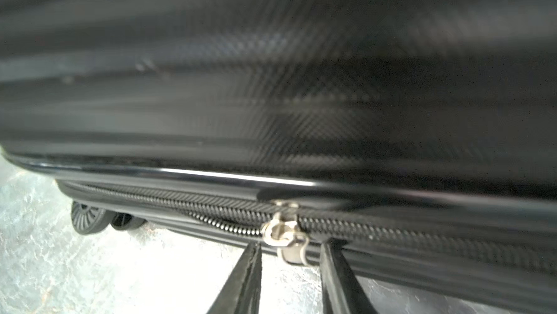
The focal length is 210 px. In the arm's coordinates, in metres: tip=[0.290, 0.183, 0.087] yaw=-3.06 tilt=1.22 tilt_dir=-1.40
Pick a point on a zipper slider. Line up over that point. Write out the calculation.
Zipper slider: pixel (284, 236)
Where the gripper would land: (298, 267)
Gap right in the picture ~ -0.002 m
Gap up in the picture ~ 0.006 m
Picture right, in the arm's axes = (cos(yaw), sin(yaw)) = (cos(-3.06), sin(-3.06)) = (-0.997, -0.082)
Picture up, in the arm's axes = (-sin(yaw), cos(yaw)) = (0.082, -0.997)
Move = gap right * picture right + gap up * picture up = -0.002 * (-0.997, -0.082) + 0.006 * (0.082, -0.997) = (0.002, -0.006) m
Target = tip + move = (0.290, 0.183) + (0.002, -0.006) = (0.292, 0.177) m
Length of the move = sqrt(0.002**2 + (-0.006)**2) = 0.006 m
Lined up before moving (within 0.02 m)? 0.006 < 0.02, so yes
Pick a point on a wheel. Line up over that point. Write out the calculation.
Wheel: pixel (92, 219)
Where the gripper would land: (298, 267)
Gap right in the picture ~ -0.196 m
Gap up in the picture ~ 0.050 m
Picture right, in the arm's axes = (cos(yaw), sin(yaw)) = (cos(-3.06), sin(-3.06)) = (-0.997, -0.082)
Picture up, in the arm's axes = (-sin(yaw), cos(yaw)) = (0.082, -0.997)
Move = gap right * picture right + gap up * picture up = -0.196 * (-0.997, -0.082) + 0.050 * (0.082, -0.997) = (0.200, -0.034) m
Target = tip + move = (0.290, 0.183) + (0.200, -0.034) = (0.490, 0.149) m
Length of the move = sqrt(0.200**2 + (-0.034)**2) = 0.203 m
Lined up before moving (within 0.02 m)? 0.203 >= 0.02, so no
